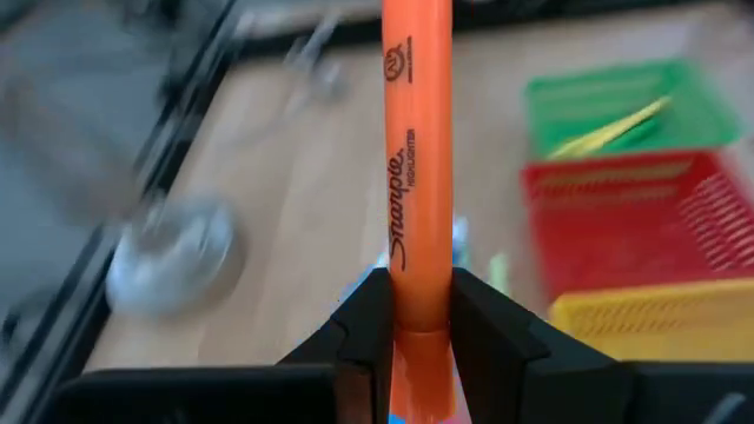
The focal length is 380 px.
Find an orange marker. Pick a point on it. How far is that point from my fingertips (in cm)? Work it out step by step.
Where the fingertips would meet: pixel (415, 282), depth: about 11.0 cm
Orange marker: pixel (415, 165), depth: about 9.3 cm
Forward = object depth - fingertip depth = 9.3 - 11.0 = -1.7 cm
Right of the fingertips: about -0.2 cm
Down from the fingertips: about -3.1 cm
Total distance = sqrt(forward^2 + right^2 + down^2) = sqrt((-1.7)^2 + (-0.2)^2 + (-3.1)^2) = 3.5 cm
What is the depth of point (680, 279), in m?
0.30
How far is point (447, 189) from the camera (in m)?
0.10
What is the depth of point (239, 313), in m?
0.36
